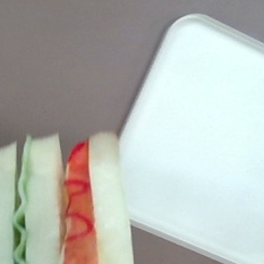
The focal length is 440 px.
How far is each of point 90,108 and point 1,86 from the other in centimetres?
11.1

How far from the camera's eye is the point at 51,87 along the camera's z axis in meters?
0.547

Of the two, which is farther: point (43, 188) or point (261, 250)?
point (261, 250)

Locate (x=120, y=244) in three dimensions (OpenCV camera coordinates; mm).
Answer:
(-4, 36, 139)

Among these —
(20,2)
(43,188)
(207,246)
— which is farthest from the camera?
(207,246)

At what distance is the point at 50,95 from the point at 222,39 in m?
0.218

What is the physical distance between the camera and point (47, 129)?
55.2 cm

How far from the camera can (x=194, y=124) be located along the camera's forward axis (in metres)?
0.553

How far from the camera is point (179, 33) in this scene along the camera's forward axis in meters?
0.540

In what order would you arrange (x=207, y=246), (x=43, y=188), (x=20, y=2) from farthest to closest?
(x=207, y=246) → (x=20, y=2) → (x=43, y=188)

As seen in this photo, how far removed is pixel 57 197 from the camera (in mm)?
151

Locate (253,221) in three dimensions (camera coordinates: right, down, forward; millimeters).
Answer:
(158, 117, 569)

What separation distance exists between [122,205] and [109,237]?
0.013m

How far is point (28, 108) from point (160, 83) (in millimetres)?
164

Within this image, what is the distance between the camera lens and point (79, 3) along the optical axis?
536 millimetres

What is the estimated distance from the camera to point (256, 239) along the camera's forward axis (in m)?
0.573

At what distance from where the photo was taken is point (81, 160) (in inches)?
6.41

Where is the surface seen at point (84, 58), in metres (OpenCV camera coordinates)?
(-0.058, -0.087, 0.543)

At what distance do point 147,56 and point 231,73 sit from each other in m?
0.103

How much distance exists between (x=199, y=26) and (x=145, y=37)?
0.064 metres

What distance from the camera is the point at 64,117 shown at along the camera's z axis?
551 mm

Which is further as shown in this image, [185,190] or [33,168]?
[185,190]

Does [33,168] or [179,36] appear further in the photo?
[179,36]
